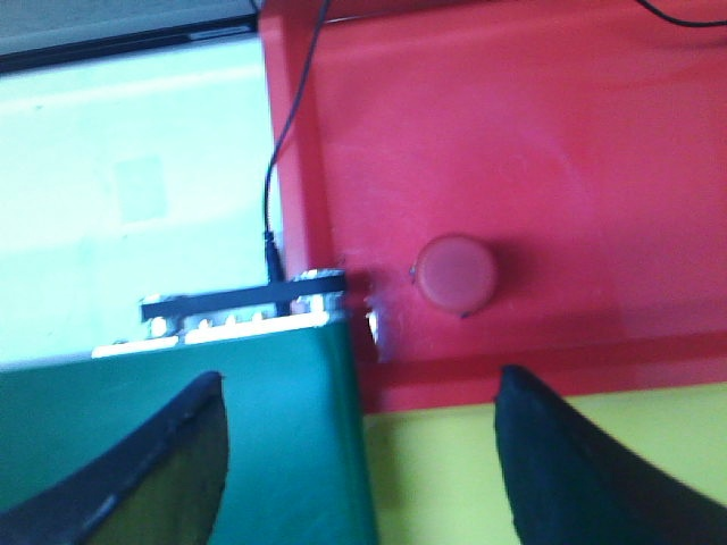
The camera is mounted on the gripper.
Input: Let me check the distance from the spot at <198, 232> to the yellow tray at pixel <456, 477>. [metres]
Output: I'd say 0.215 metres.
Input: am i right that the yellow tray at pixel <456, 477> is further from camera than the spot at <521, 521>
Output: yes
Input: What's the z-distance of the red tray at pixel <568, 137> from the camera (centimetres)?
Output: It's roughly 33.4 centimetres from the lens.
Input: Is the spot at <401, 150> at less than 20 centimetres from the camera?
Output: no
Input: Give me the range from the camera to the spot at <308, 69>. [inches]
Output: Maybe 13.4 inches.
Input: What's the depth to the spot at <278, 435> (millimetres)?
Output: I'd say 267 millimetres.
